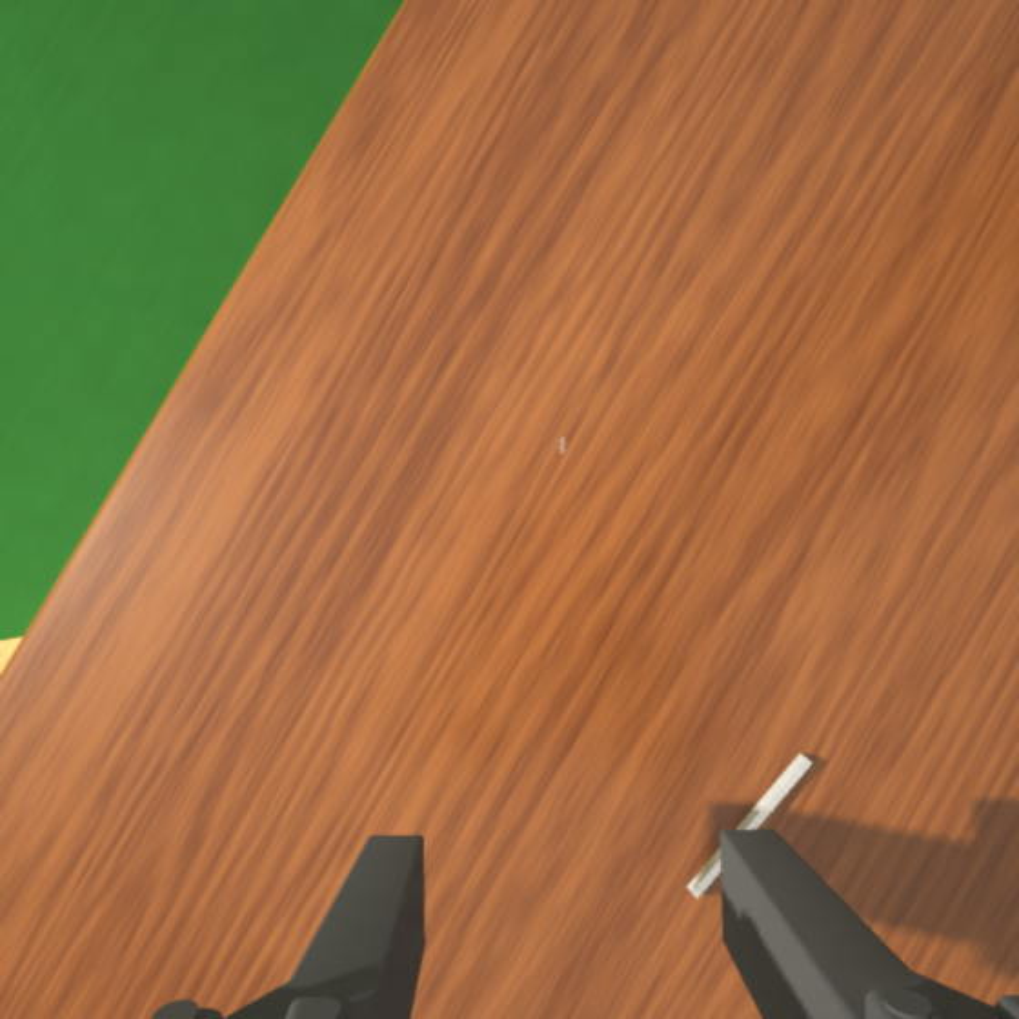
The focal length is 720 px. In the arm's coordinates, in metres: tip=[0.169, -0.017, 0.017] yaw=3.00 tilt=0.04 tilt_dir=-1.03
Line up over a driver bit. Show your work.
Driver bit: at (754, 819)
Where the gripper would land: (560, 794)
Error right in the image ≈ 0.044 m
Error up in the image ≈ -0.006 m
Image right, in the arm's axes = (cos(yaw), sin(yaw)) = (cos(3.00), sin(3.00)) = (-0.990, 0.141)
Image up, in the arm's axes = (-sin(yaw), cos(yaw)) = (-0.141, -0.990)
Move = error right × image right + error up × image up = 0.044 × (-0.990, 0.141) + (-0.006) × (-0.141, -0.990) = (-0.043, 0.012) m
Target = tip + move = (0.169, -0.017) + (-0.043, 0.012) = (0.126, -0.005) m
Length of the move = √((-0.043)² + 0.012²) = 0.045 m
Already lined up (within 0.02 m)? 0.045 ≥ 0.02, so no
